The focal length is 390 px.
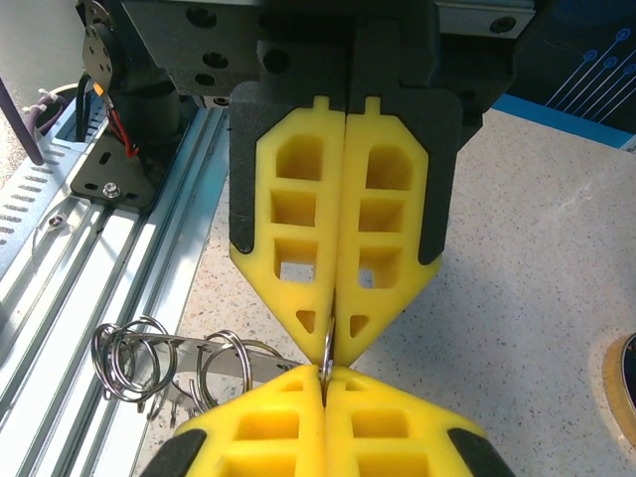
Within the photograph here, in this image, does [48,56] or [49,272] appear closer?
[49,272]

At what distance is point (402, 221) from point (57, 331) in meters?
0.289

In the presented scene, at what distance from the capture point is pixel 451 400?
32.9cm

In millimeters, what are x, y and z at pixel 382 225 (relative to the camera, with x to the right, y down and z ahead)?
(16, -4, 98)

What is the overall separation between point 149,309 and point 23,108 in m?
0.251

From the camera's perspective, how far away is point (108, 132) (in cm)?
37.3

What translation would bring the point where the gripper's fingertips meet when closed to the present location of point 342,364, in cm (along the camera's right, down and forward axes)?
(0.4, -0.4, 0.3)

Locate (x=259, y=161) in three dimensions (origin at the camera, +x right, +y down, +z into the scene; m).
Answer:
(-0.014, -0.019, 0.089)

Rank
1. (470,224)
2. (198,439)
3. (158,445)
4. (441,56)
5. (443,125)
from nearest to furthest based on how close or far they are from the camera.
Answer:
(198,439) < (443,125) < (441,56) < (158,445) < (470,224)

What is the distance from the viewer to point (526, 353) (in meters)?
0.376

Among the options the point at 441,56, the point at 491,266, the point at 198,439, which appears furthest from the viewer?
the point at 491,266

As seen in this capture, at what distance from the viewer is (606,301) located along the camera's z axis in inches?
17.46

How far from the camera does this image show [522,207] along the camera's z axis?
1.622 ft

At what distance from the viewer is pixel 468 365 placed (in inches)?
13.85

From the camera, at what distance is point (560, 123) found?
0.673 m

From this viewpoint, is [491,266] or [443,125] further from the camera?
[491,266]

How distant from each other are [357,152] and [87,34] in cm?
30.2

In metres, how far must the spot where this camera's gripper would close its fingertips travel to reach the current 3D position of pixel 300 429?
0.030

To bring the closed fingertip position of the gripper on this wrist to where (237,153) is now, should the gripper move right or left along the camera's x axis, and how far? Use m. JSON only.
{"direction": "left", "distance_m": 0.020}

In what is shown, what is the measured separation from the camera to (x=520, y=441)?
12.84 inches

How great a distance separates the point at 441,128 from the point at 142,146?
0.341m

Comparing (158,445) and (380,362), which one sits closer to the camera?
(158,445)

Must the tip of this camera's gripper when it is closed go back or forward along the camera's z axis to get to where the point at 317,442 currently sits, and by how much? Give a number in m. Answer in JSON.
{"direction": "back", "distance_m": 0.033}

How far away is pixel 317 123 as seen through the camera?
0.088 metres

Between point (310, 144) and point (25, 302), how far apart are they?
294 millimetres

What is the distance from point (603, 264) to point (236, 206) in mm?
538

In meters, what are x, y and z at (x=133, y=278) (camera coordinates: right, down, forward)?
(-0.151, 0.029, 0.315)
